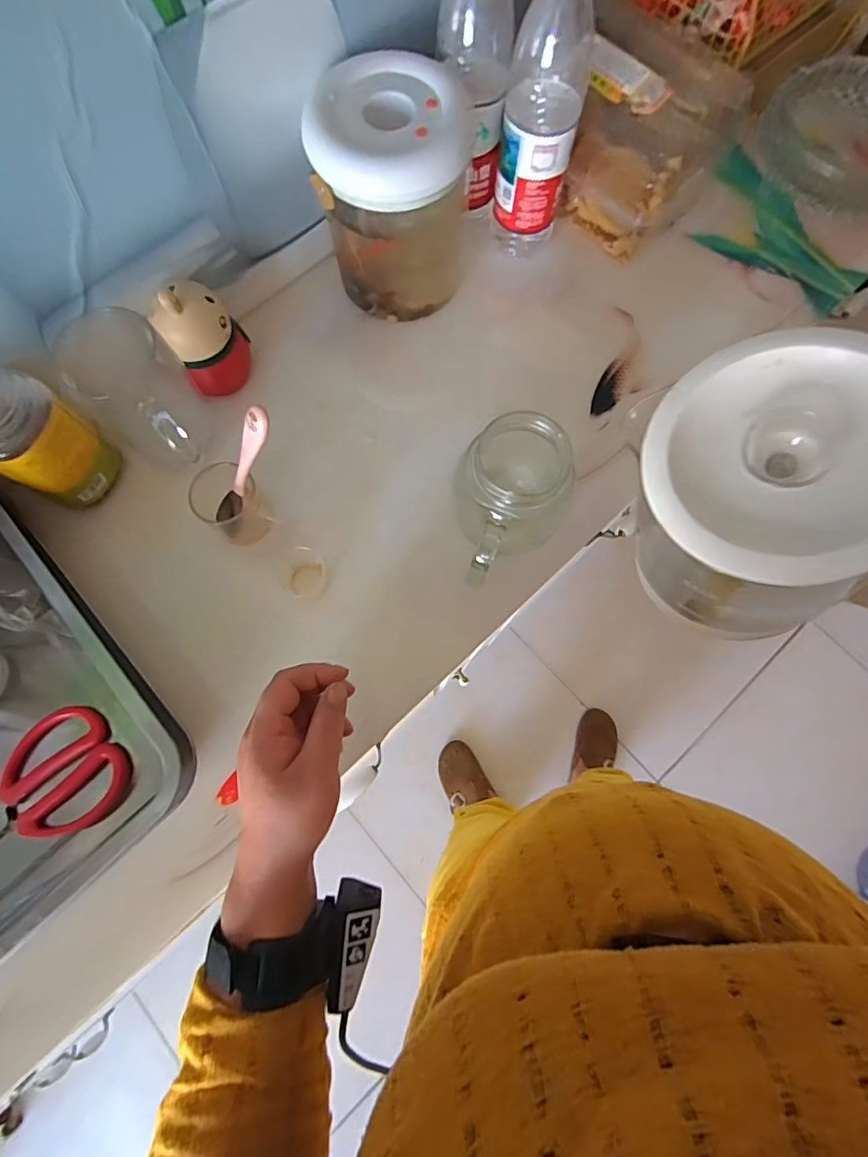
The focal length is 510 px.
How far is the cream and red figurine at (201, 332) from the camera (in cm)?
44.6
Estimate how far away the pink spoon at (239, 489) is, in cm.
41.1
